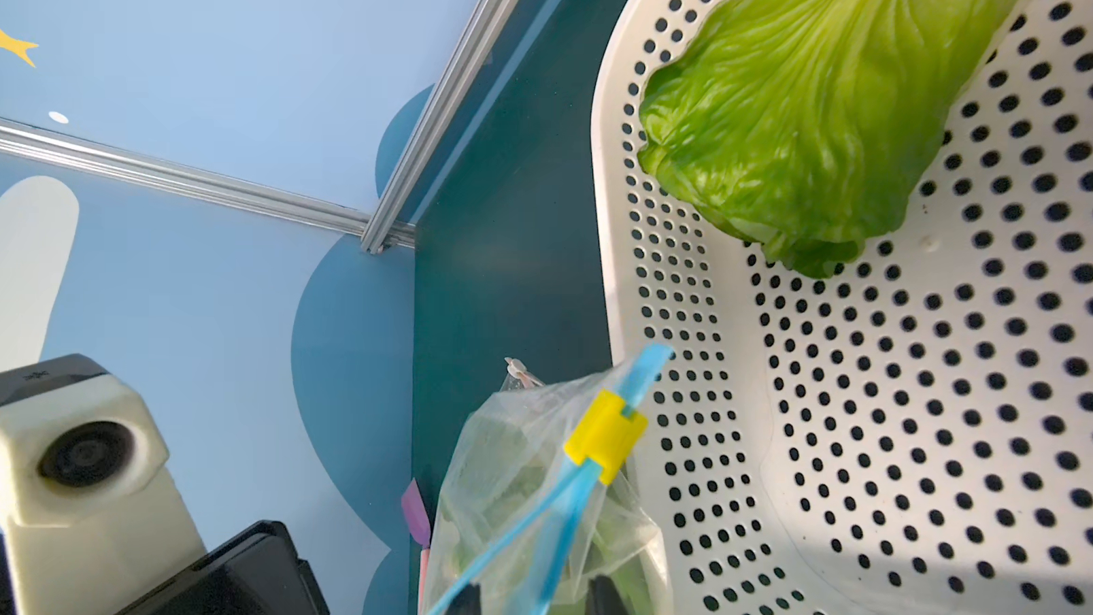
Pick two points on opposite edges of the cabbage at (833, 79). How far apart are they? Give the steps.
Physical size ≈ 9.8 cm
Edge pixels: (710, 15), (942, 135)
Apparent size = √((942 - 710)² + (135 - 15)²) = 261 px
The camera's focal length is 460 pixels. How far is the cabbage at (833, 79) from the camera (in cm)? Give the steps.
Depth = focal length · physical size / apparent size = 460 · 9.8 / 261 = 17.3 cm
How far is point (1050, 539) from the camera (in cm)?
16.7
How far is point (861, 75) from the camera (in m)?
0.161
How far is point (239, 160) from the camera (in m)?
0.739
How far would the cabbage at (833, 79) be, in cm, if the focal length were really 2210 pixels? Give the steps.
Depth = focal length · physical size / apparent size = 2210 · 9.8 / 261 = 83.0 cm
